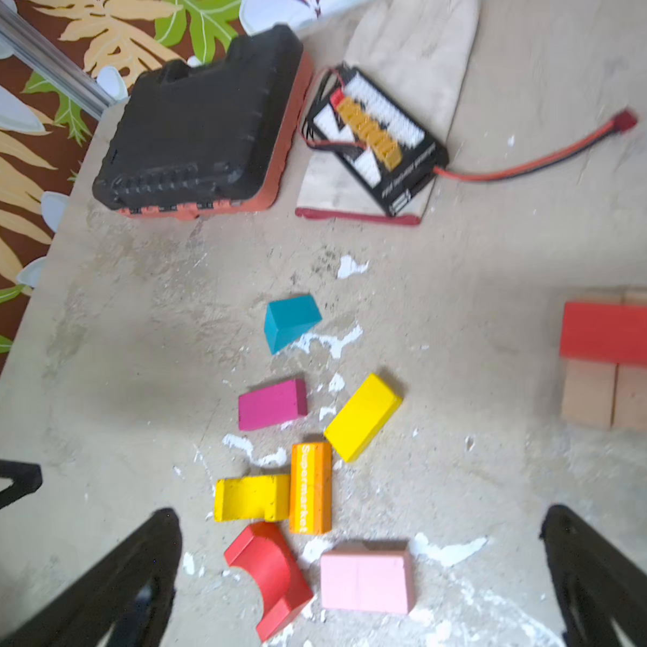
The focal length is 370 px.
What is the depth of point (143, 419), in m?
0.383
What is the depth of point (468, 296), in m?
0.274
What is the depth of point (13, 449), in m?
0.469
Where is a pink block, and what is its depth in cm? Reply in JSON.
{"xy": [366, 583], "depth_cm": 23.4}
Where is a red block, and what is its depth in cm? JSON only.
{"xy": [627, 336], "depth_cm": 19.8}
